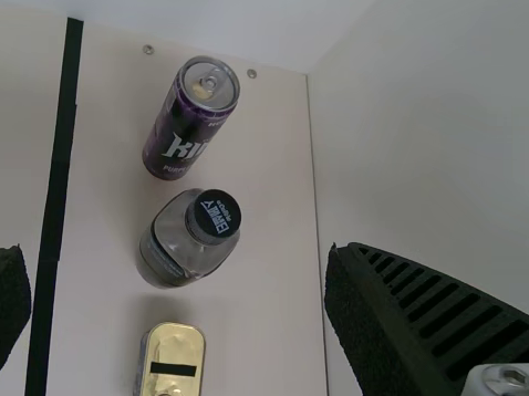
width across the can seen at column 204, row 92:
0.05 m
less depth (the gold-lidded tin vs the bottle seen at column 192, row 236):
the bottle
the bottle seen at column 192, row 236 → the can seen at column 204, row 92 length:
0.13 m
